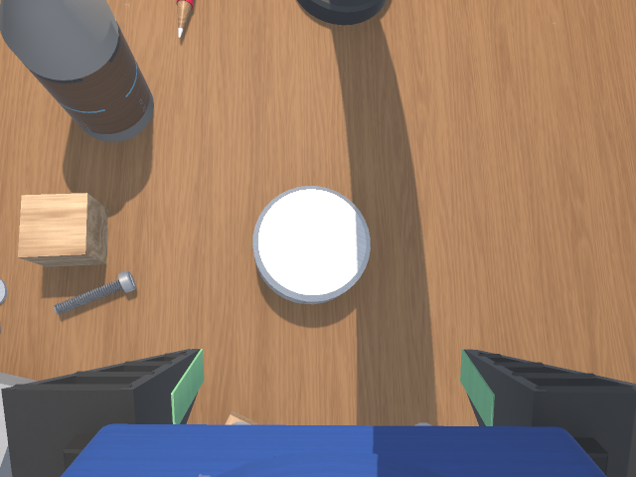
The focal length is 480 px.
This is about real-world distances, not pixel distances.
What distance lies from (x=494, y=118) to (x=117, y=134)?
31.0 cm

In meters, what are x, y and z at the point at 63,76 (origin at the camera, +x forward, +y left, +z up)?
(0.284, 0.150, 0.096)

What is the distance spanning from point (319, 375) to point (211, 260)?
0.118m

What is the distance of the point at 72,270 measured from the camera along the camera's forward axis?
0.356 m

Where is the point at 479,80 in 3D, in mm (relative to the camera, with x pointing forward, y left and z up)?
(422, -141, 138)

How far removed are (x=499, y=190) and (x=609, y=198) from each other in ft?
0.320

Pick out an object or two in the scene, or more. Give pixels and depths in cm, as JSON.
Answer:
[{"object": "bottle", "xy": [80, 63], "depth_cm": 27.9}, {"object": "bolt", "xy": [97, 293], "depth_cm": 34.4}, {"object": "cube", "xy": [63, 230], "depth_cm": 32.0}, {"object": "can", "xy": [311, 244], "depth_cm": 34.2}]

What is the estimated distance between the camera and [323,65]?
16.16 inches

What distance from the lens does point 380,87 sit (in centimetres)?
41.1

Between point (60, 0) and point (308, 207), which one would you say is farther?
point (308, 207)

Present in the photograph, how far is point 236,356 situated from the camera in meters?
0.355

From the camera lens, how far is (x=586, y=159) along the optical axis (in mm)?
416

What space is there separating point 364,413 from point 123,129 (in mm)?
279

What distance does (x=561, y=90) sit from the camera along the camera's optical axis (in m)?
0.427

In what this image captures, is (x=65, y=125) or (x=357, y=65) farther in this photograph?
(x=357, y=65)

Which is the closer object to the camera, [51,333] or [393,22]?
[51,333]

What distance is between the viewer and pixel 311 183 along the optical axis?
0.388 m

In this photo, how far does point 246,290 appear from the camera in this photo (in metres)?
0.365
